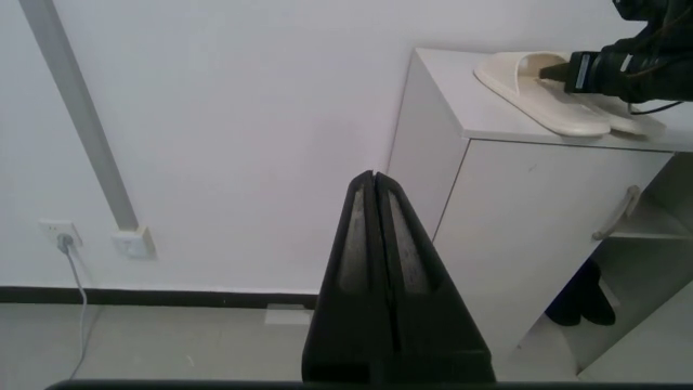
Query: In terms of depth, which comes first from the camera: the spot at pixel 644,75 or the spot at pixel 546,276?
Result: The spot at pixel 644,75.
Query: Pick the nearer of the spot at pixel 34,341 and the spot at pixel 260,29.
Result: The spot at pixel 260,29.
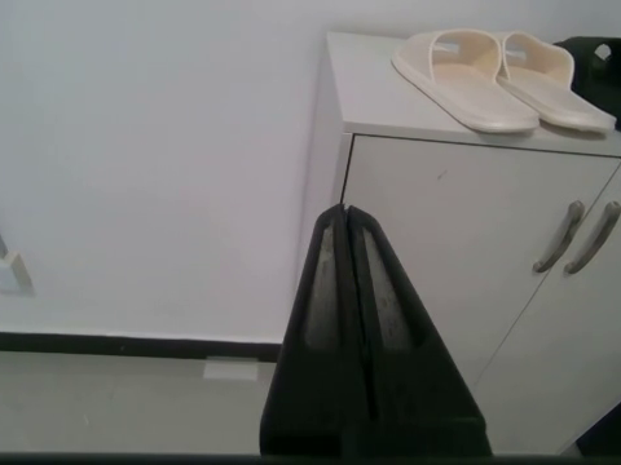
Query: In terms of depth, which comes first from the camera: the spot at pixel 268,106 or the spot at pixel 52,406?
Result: The spot at pixel 268,106.
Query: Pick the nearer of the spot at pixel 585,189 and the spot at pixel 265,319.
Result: The spot at pixel 585,189.
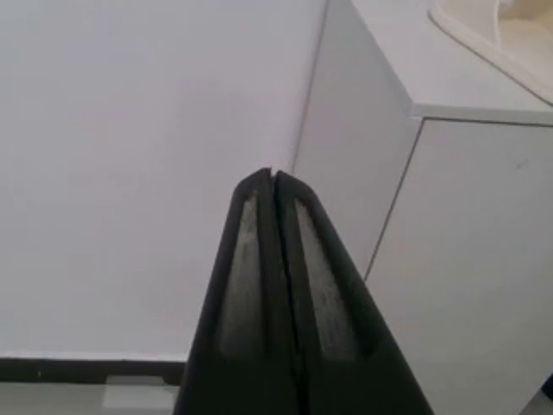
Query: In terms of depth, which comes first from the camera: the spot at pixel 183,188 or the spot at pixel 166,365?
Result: The spot at pixel 183,188.
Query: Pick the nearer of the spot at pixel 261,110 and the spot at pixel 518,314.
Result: The spot at pixel 518,314.
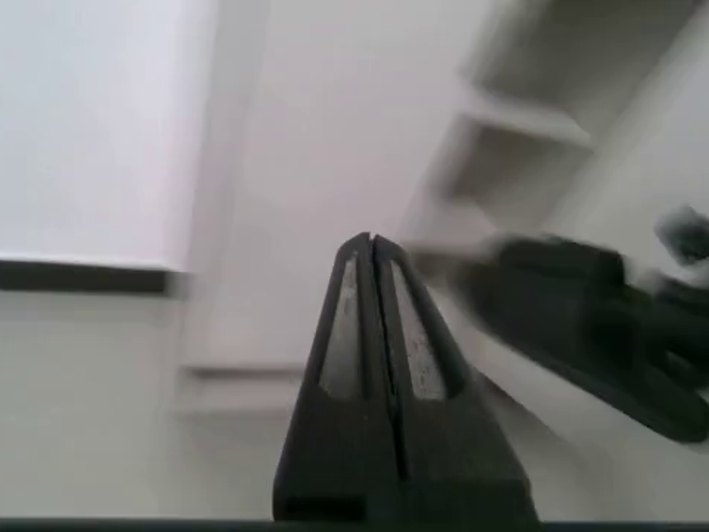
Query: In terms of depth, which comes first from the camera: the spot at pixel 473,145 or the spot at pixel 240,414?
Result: The spot at pixel 473,145.
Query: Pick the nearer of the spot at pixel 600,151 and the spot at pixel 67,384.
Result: The spot at pixel 600,151.
